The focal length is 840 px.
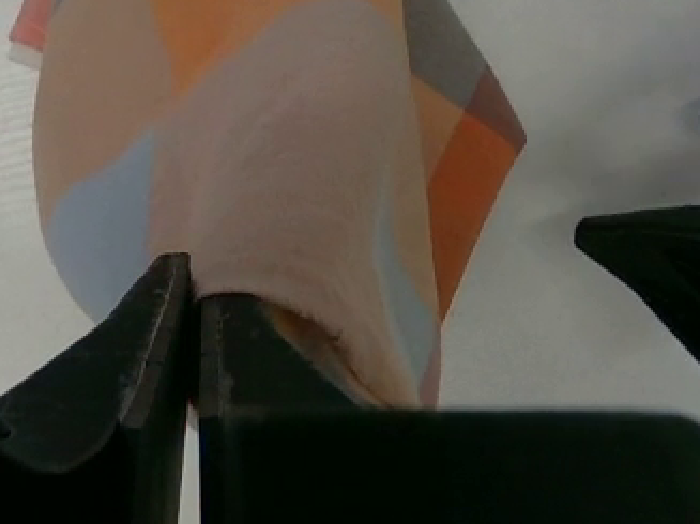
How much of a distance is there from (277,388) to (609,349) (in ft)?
1.094

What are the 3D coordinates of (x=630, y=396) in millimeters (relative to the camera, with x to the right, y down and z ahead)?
(124, 59, 401)

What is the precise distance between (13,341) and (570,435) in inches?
14.66

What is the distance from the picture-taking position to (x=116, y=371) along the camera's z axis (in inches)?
3.52

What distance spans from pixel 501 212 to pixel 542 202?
0.060 ft

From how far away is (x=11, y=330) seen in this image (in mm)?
369

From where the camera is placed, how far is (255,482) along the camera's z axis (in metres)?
0.033

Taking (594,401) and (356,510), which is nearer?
(356,510)

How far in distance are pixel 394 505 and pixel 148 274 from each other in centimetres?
10.0

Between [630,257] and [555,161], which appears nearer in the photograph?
[630,257]

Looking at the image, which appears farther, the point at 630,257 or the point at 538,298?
the point at 538,298

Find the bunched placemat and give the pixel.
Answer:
[240, 37]

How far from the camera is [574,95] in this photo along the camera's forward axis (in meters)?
0.377

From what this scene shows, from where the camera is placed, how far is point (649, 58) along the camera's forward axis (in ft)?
1.241

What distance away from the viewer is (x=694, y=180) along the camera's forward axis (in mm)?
388

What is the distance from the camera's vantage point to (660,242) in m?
0.286

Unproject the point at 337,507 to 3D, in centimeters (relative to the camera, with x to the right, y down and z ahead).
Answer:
(-0.1, 0.9, 3.3)

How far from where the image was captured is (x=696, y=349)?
293 millimetres
